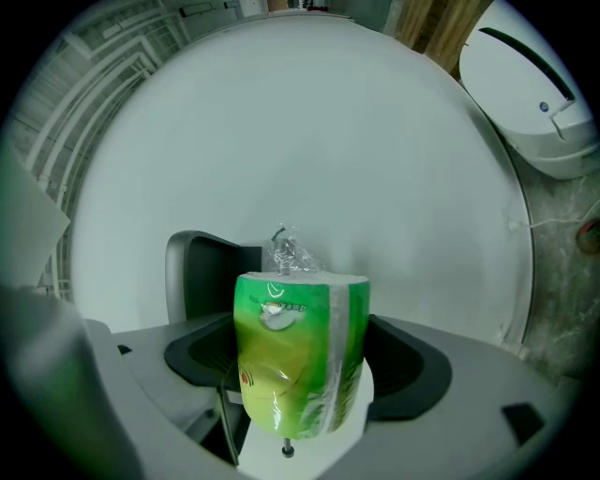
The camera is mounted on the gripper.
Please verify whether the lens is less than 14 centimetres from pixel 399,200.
No.
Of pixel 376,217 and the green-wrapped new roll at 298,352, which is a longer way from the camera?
Pixel 376,217.
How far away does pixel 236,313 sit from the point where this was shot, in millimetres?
61 millimetres.
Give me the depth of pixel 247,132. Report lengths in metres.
0.192 metres.
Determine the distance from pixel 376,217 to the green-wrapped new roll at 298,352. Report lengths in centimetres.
17.7 centimetres.
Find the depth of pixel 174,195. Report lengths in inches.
7.3 inches.
